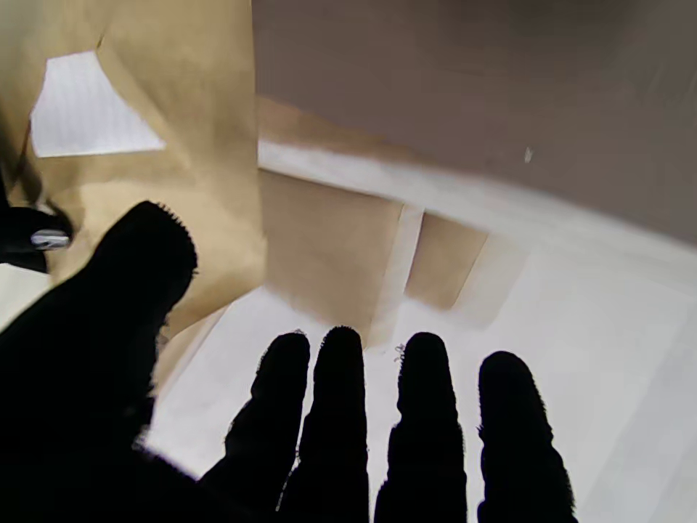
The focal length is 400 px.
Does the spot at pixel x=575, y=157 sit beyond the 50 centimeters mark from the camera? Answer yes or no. no
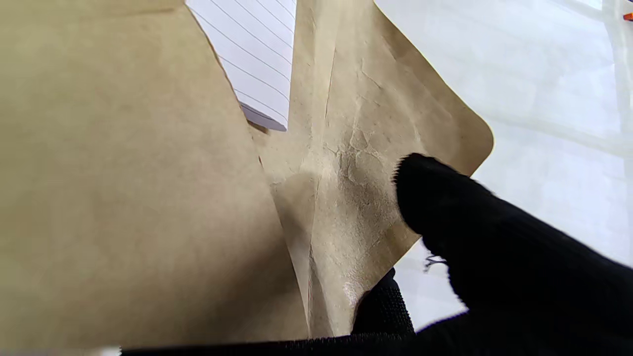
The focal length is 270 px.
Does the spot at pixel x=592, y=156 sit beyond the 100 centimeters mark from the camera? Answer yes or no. no
